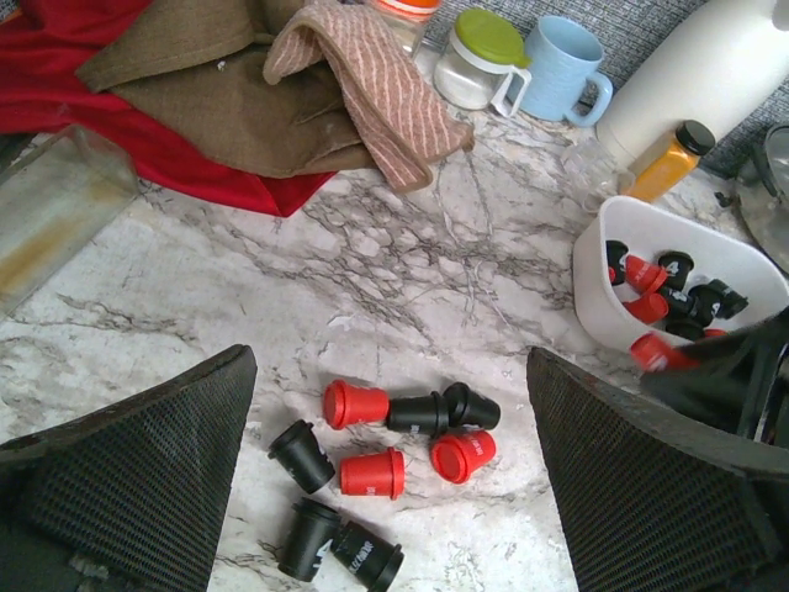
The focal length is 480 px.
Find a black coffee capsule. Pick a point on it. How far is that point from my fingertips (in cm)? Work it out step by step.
Where the fingertips would meet: pixel (373, 356), depth ≈ 15.0 cm
Black coffee capsule: pixel (297, 450), depth ≈ 31.7 cm
Ahead = object depth − fingertip depth = 31.7 − 15.0 = 16.7 cm
Right of the fingertips ≈ -5.7 cm
Down from the fingertips ≈ 8.3 cm
Distance = √(ahead² + right² + down²) = √(16.7² + (-5.7)² + 8.3²) = 19.5 cm
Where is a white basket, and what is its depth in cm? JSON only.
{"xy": [650, 231], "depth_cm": 53.3}
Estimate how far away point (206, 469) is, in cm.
11.2
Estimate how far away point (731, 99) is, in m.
0.528
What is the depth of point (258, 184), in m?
0.418
